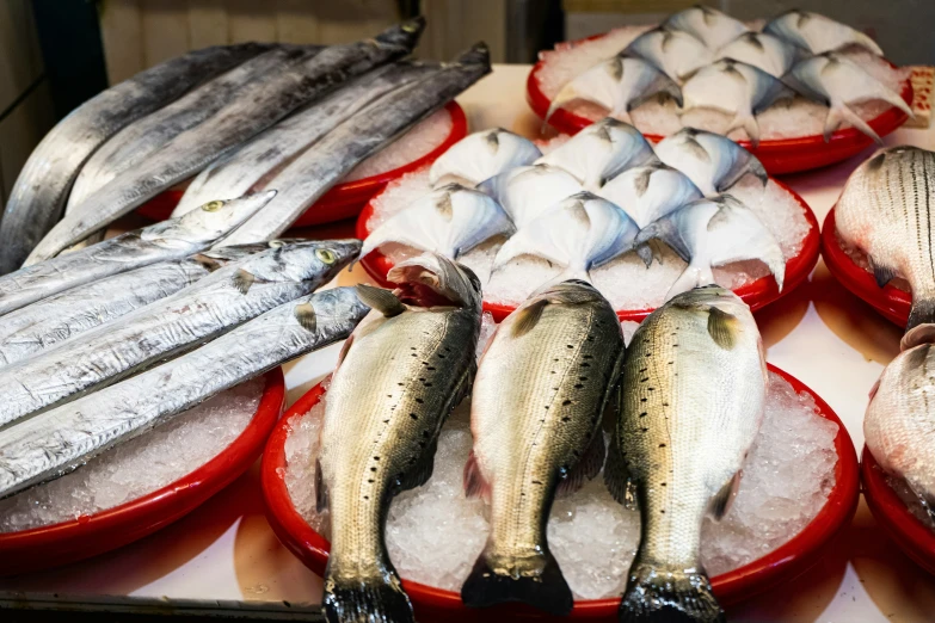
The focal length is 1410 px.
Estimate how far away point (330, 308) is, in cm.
123.7
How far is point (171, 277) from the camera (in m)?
1.315
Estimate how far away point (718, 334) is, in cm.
109.9
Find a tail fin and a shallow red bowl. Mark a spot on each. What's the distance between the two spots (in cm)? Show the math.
Tail fin: at (518, 587), depth ~ 92.7 cm
Shallow red bowl: at (585, 609), depth ~ 96.9 cm
Gap in the image plane ~ 5.3 cm
Depth gap = 96.9 - 92.7 = 4.2 cm
Straight-line distance = sqrt(gap in the image plane**2 + depth gap**2) = sqrt(5.3**2 + 4.2**2) = 6.8 cm
